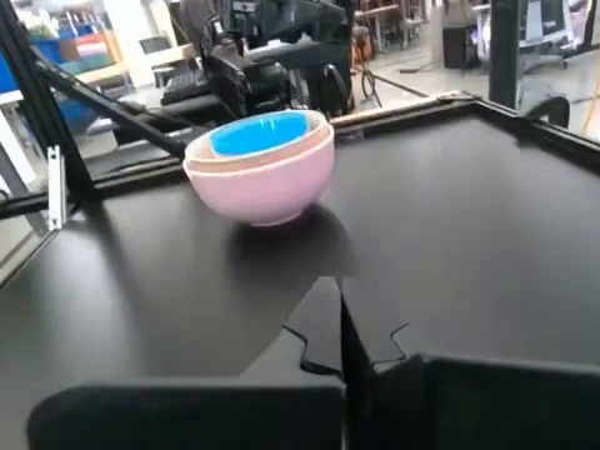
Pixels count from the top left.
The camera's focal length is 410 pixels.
> What's nearer the camera in this picture, the pink bowl at 260,181 or the blue bowl at 254,133?
the pink bowl
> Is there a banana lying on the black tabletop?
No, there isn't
> Would you say the spot at 559,306 is behind the spot at 244,233, depth-wise, from the camera's view? Reply YES or NO.
NO
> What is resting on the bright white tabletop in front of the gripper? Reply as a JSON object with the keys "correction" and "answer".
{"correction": "The tabletop is black, not white", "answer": "a stack of nested bowls"}
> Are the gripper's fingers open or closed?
Closed
